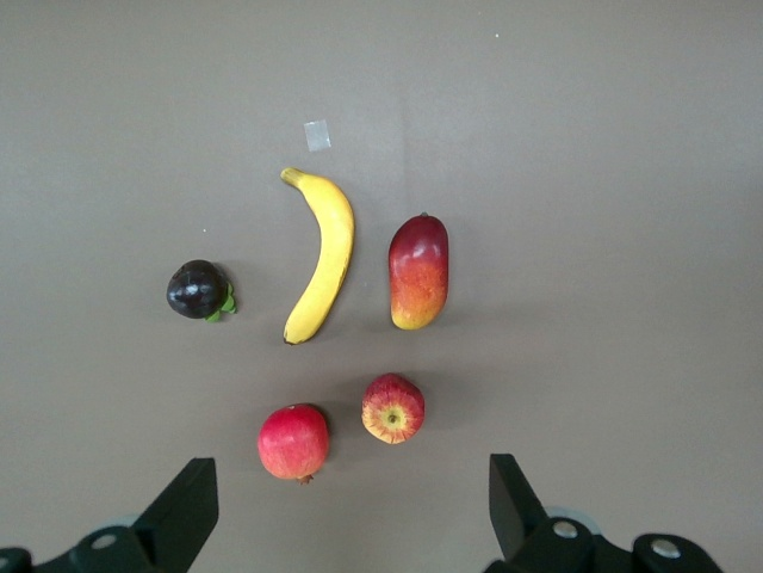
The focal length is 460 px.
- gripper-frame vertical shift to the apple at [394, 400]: Down: 7.9 centimeters
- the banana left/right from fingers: Left: 4.8 centimeters
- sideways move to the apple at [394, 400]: Right: 1.9 centimeters
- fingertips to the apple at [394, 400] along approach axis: 31.3 centimeters
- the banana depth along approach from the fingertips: 32.5 centimeters
